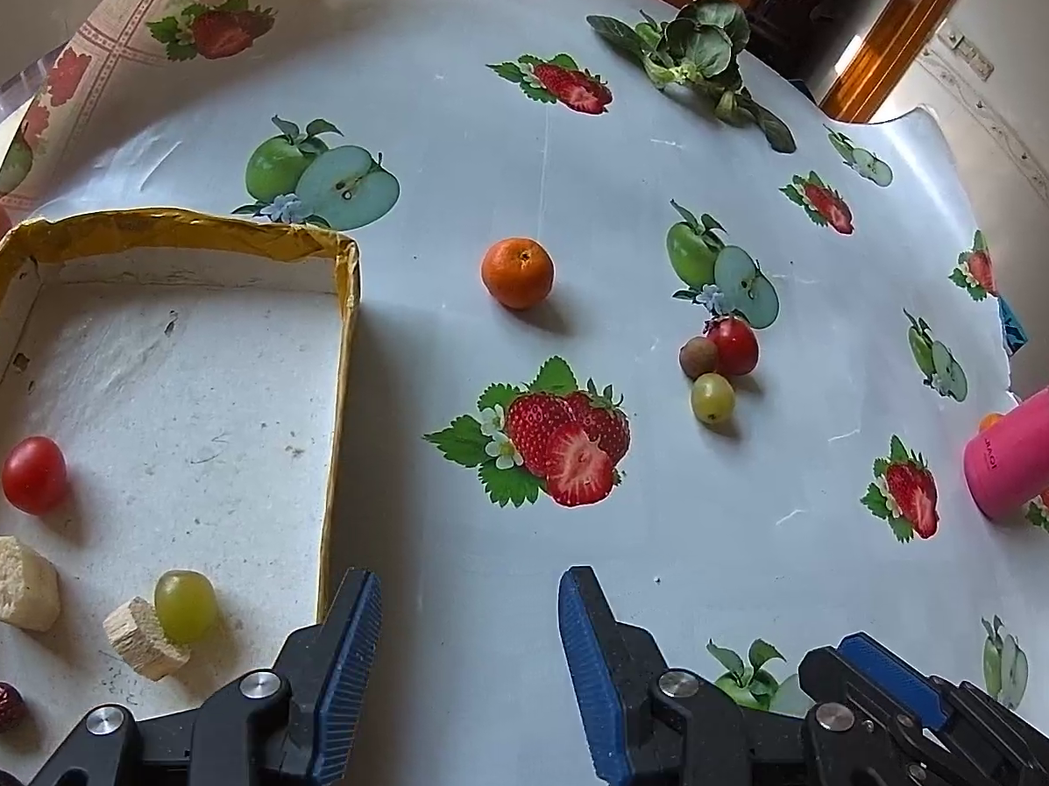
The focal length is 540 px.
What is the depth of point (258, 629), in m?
0.18
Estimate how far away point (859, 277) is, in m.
0.35
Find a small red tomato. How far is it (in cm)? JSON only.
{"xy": [35, 466], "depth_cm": 16.4}
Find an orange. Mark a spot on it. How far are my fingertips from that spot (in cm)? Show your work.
Where the fingertips would meet: pixel (466, 583), depth ≈ 13.1 cm
Orange: pixel (517, 269), depth ≈ 24.6 cm
Ahead = object depth − fingertip depth = 24.6 − 13.1 = 11.5 cm
Right of the fingertips ≈ 2.4 cm
Down from the fingertips ≈ -11.7 cm
Total distance = √(ahead² + right² + down²) = √(11.5² + 2.4² + (-11.7)²) = 16.6 cm
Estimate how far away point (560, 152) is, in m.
0.30
